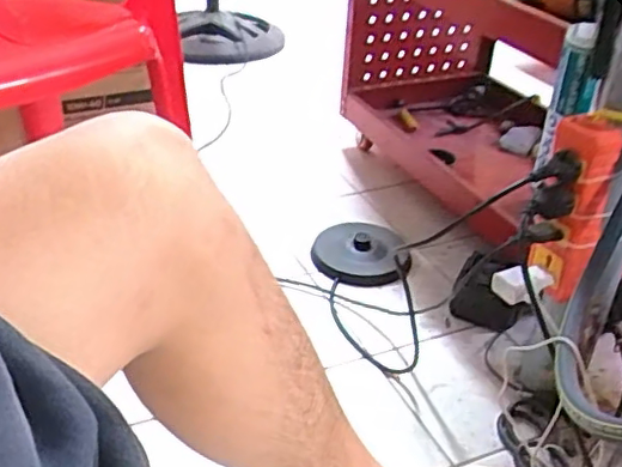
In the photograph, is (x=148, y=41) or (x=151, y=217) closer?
(x=151, y=217)

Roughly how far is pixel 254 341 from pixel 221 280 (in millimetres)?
62

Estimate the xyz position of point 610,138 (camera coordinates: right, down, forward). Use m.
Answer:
(0.319, -0.101, 0.781)

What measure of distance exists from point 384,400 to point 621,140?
0.451 m

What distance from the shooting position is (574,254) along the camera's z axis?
2.736ft

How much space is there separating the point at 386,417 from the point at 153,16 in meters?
0.659

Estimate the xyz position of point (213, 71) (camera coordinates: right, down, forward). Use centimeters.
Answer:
(-30.4, -50.6, 224.7)

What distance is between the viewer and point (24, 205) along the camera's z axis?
1.071ft

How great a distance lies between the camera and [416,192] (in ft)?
5.052

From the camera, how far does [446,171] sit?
1458mm

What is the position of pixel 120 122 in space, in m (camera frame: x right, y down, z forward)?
(-0.099, -0.058, 0.373)

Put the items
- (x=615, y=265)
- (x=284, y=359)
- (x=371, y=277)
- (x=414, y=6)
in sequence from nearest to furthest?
(x=284, y=359) → (x=615, y=265) → (x=371, y=277) → (x=414, y=6)

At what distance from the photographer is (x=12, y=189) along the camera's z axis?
32.8cm

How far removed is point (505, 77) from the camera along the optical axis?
252.6 centimetres

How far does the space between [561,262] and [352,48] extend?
102.4 centimetres

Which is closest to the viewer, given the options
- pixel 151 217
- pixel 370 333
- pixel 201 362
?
pixel 151 217

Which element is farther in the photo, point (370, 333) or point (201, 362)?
point (370, 333)

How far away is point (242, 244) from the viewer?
0.427 meters

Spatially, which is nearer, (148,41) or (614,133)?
(614,133)

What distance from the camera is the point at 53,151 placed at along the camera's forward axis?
342mm

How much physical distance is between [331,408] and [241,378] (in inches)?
4.88

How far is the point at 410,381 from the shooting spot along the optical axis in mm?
1011

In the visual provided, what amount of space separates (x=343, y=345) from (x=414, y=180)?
607 mm
